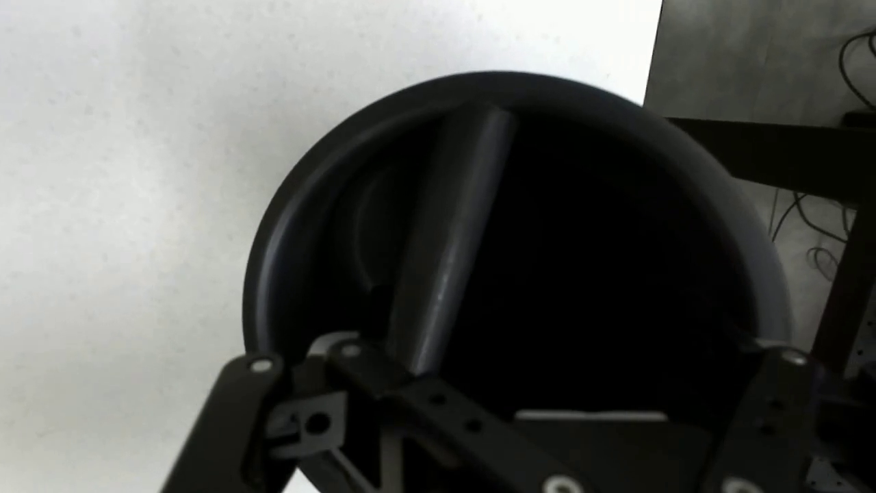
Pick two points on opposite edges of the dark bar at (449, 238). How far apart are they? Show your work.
Real span ≈ 2.2 cm
Edges: (413, 227), (478, 247)
Span in the image = √((478 − 413)² + (247 − 227)²) = 68 px
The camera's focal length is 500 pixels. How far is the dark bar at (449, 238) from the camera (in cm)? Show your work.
Depth = focal length × real span / span in the image = 500 × 2.2 / 68 = 16.2 cm
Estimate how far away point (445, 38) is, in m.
0.285
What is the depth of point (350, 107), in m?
0.292
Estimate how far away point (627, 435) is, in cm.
9.2
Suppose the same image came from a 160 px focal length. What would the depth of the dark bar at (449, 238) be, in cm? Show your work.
Depth = focal length × real span / span in the image = 160 × 2.2 / 68 = 5.2 cm
